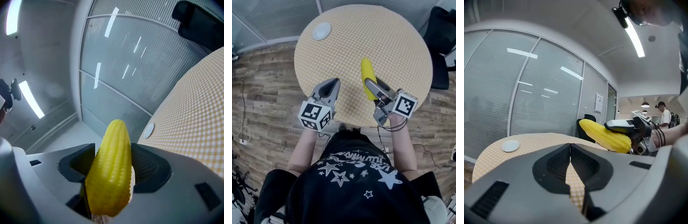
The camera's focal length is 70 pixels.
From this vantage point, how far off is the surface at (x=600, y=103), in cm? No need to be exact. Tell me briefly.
Looks like 172 cm.
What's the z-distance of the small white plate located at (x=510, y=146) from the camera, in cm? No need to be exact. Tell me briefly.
About 29 cm.
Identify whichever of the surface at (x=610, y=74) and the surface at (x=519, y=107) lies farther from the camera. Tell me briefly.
The farther one is the surface at (x=610, y=74).
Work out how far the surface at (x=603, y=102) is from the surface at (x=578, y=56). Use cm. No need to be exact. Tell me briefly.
The distance is about 134 cm.
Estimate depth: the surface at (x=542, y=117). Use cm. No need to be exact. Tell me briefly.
Roughly 88 cm.
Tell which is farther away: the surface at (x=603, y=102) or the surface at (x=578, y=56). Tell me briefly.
That would be the surface at (x=603, y=102).
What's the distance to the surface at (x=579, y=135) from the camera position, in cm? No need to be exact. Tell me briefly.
It's 111 cm away.
